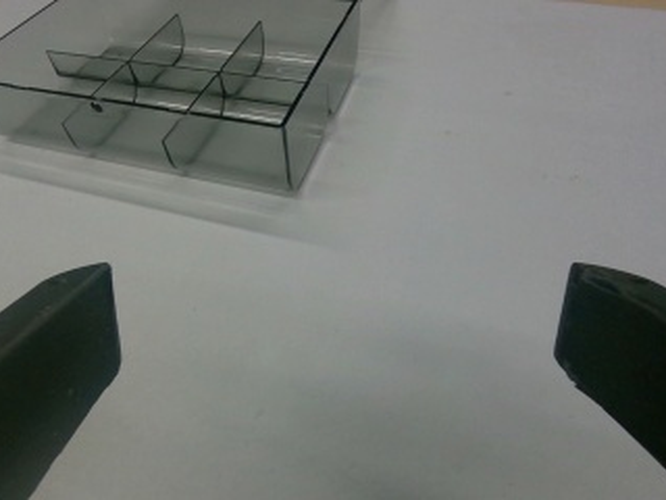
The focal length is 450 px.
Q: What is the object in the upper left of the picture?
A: It is a clear plastic box divided into compartments.
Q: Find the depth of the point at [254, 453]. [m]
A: 0.142
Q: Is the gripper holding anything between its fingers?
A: No, there is nothing between the fingers.
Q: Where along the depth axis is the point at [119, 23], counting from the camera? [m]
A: 0.306
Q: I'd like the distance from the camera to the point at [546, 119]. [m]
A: 0.249
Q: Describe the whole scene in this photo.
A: A clear plastic organizer with thin dividers sits on a plain white surface. Two dark gripper fingers reach in from the left and right edges, with nothing between them.
